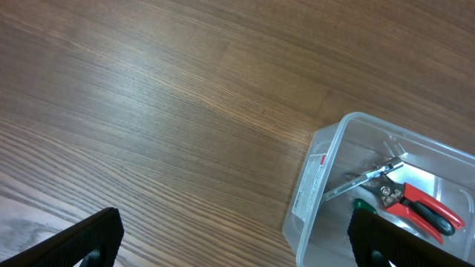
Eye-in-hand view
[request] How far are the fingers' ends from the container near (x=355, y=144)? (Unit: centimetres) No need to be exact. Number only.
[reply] 32
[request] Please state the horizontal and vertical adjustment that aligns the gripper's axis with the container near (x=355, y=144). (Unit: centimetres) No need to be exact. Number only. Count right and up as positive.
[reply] [17, -10]
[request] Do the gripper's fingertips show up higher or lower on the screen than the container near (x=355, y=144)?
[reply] lower
